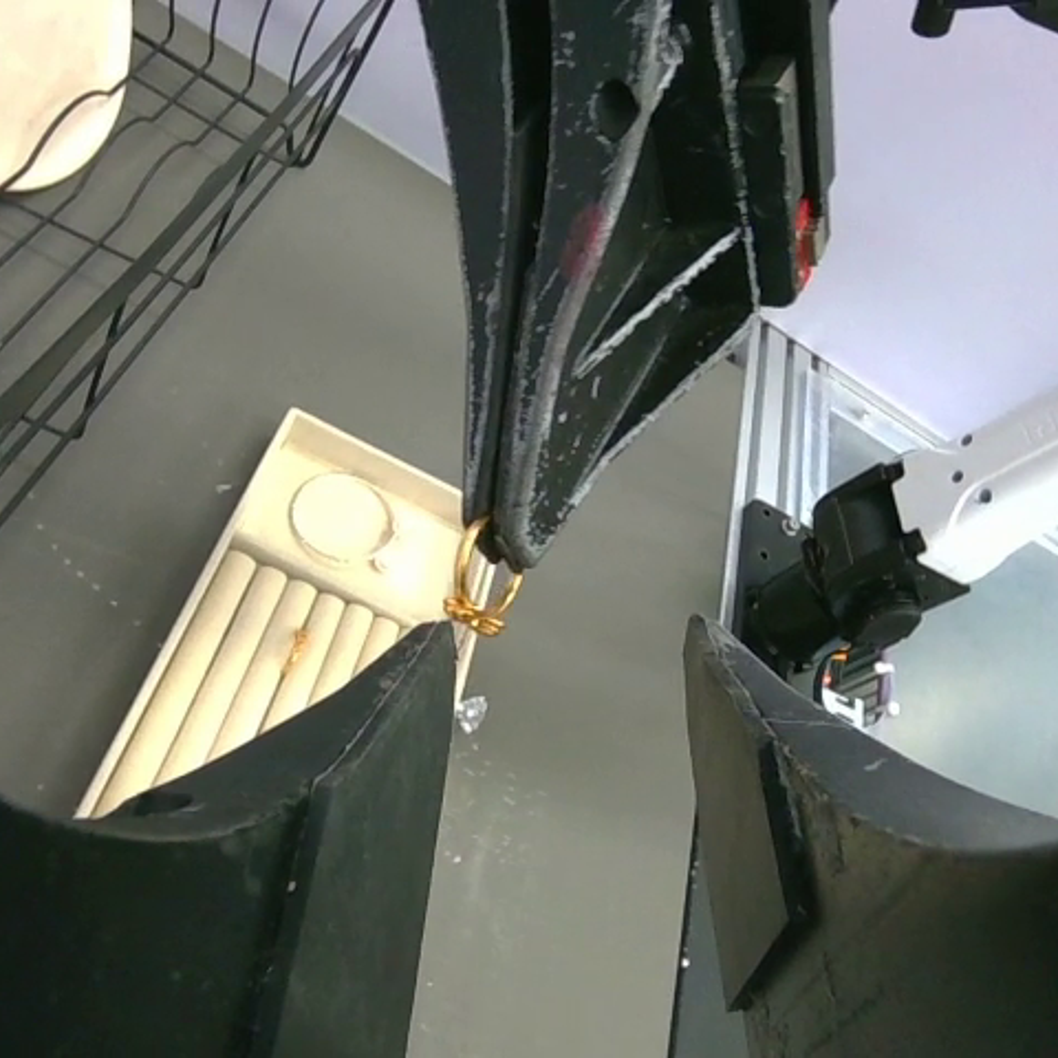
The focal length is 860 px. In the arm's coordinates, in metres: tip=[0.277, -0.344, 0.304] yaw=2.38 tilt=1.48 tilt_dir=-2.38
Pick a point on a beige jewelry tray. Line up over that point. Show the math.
Beige jewelry tray: at (287, 616)
Going straight down, the gripper lands at: (254, 915)
Offset right in the picture ~ -0.015 m, after correcting for the viewing angle (in raw pixels, the point is right of the landing spot)
Offset up in the picture ~ 0.130 m
Picture right, in the arm's axes = (cos(yaw), sin(yaw)) = (cos(2.38), sin(2.38)) = (-0.724, 0.690)
Picture up, in the arm's axes = (-sin(yaw), cos(yaw)) = (-0.690, -0.724)
Move = offset right * picture right + offset up * picture up = -0.015 * (-0.724, 0.690) + 0.130 * (-0.690, -0.724) = (-0.079, -0.104) m
Goal = tip + move = (0.277, -0.344) + (-0.079, -0.104) = (0.198, -0.448) m
Distance to move = sqrt((-0.079)**2 + (-0.104)**2) = 0.131 m
Lined up before moving (within 0.02 m)? 0.131 >= 0.02, so no
